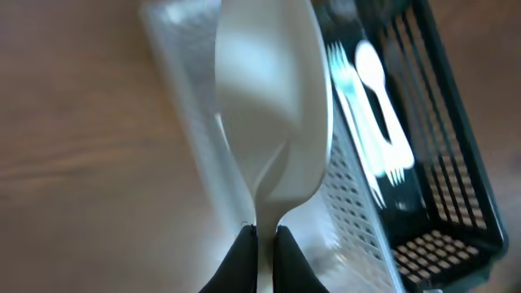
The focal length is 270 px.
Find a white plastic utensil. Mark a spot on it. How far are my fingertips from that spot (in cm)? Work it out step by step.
Where the fingertips would meet: pixel (260, 240), depth ≈ 9.5 cm
White plastic utensil: pixel (369, 68), depth ≈ 32.1 cm
Forward = object depth - fingertip depth = 32.1 - 9.5 = 22.6 cm
Right of the fingertips ≈ 13.2 cm
Down from the fingertips ≈ -12.9 cm
Distance = sqrt(forward^2 + right^2 + down^2) = sqrt(22.6^2 + 13.2^2 + (-12.9)^2) = 29.2 cm
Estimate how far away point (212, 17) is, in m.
0.312
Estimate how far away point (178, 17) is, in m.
0.306
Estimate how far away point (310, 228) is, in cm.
31.6
